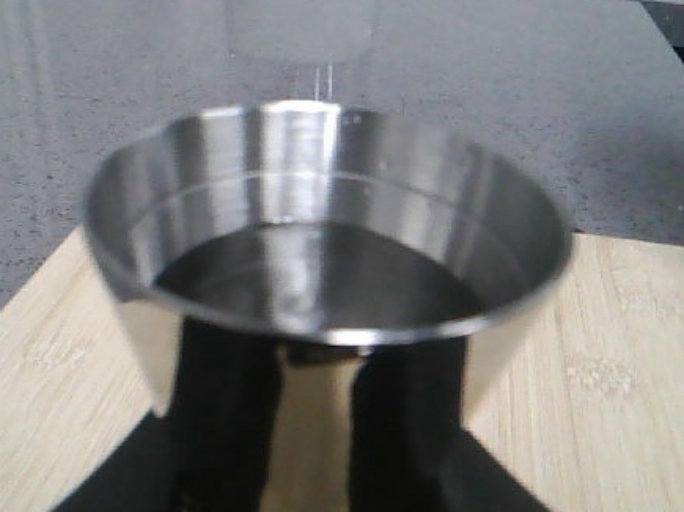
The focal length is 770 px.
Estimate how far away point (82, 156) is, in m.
0.387
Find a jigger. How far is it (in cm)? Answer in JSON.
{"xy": [327, 272], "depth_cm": 10.6}
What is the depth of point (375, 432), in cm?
6.6
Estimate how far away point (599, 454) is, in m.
0.205
